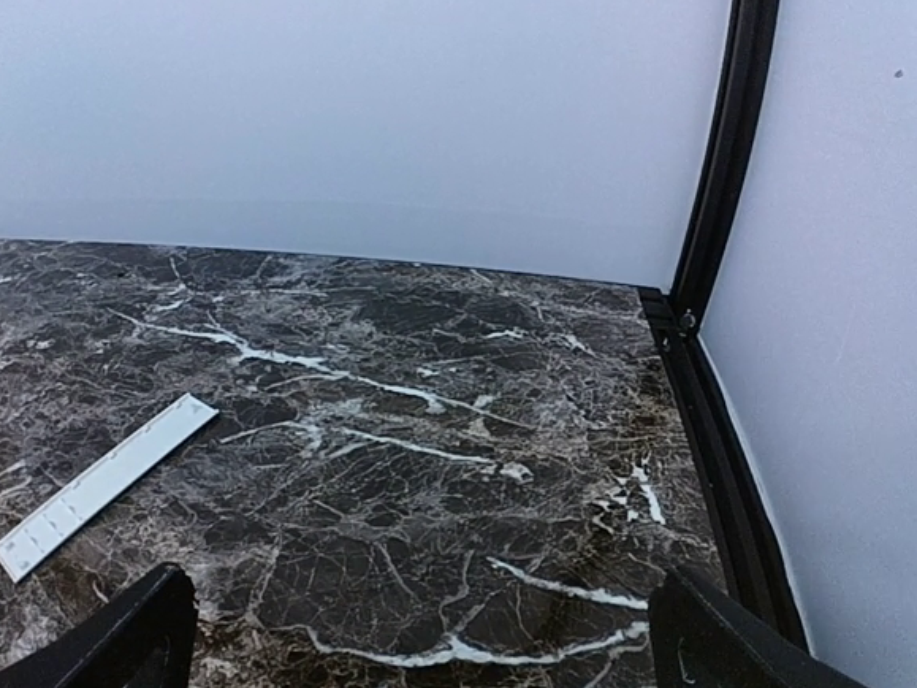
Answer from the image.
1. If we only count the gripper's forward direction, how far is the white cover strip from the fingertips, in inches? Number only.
5.5
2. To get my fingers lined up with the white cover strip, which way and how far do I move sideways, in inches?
6.3 to the left
